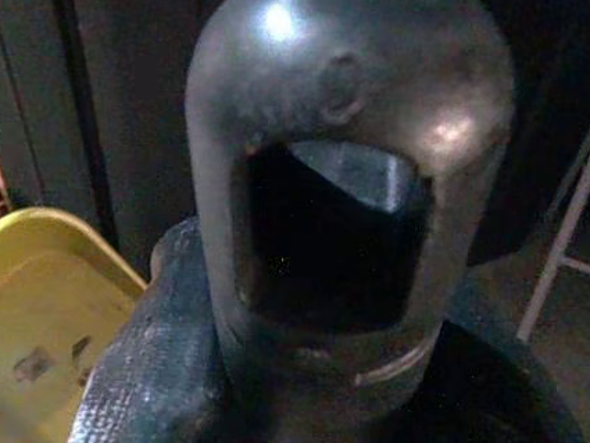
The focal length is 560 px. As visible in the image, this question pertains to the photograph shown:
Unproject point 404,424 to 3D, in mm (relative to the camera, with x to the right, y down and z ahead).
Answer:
(14, 25, 73)

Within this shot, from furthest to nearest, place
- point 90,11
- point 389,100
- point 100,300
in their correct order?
point 100,300, point 90,11, point 389,100

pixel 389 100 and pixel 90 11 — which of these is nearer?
pixel 389 100

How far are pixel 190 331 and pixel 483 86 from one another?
0.042m

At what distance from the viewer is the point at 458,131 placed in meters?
0.062

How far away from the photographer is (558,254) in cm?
102.9

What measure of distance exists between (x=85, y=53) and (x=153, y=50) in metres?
0.067

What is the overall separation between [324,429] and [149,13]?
20.52 inches

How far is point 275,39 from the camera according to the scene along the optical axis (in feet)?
0.196

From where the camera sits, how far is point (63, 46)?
499mm

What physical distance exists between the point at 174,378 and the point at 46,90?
526 millimetres

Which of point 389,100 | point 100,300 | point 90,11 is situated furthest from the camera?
point 100,300

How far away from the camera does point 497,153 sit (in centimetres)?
6.7

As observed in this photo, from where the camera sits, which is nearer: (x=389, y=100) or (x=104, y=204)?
(x=389, y=100)

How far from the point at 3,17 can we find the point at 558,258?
0.942 metres

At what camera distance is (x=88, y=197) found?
2.068 ft

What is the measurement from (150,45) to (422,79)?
0.527m

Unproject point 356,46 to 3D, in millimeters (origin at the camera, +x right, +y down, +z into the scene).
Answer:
(6, -18, 58)

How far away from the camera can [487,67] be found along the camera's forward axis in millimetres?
63

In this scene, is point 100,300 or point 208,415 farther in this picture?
point 100,300

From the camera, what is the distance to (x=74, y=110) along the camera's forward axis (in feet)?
1.805

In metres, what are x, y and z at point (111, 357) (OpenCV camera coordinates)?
(-0.021, 0.016, 0.064)

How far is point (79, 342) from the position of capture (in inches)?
22.63
